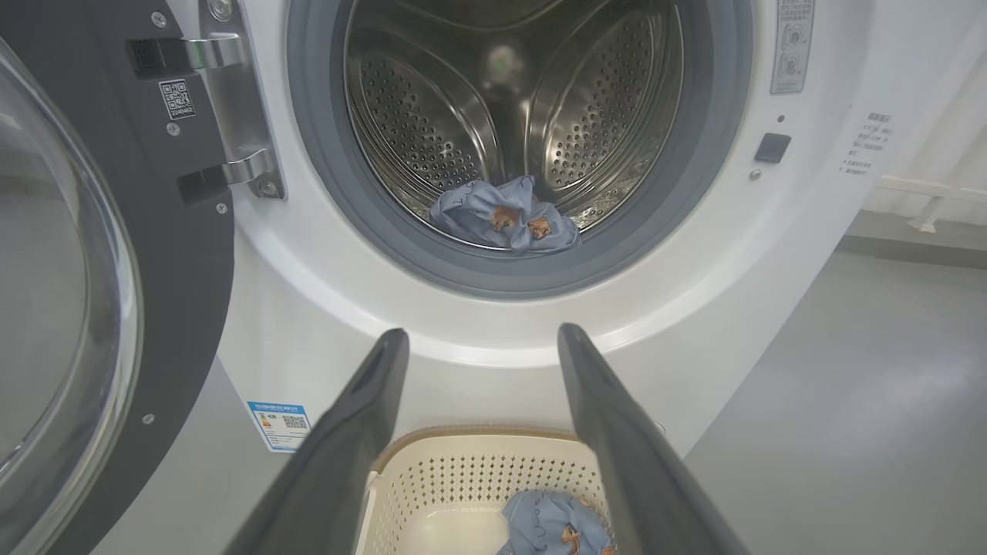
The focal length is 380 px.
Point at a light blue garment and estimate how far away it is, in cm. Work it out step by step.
Location: (464, 213)
Endpoints: (503, 185), (506, 248)
Apparent span = √((506 − 503)² + (248 − 185)²) = 63 px
Real span ≈ 6.3 cm
Depth = focal length × real span / apparent span = 380 × 6.3 / 63 = 38.0 cm
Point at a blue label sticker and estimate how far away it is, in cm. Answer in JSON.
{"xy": [282, 418], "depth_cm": 43.8}
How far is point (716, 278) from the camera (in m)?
0.347
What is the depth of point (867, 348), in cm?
80.3
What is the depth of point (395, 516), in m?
0.408
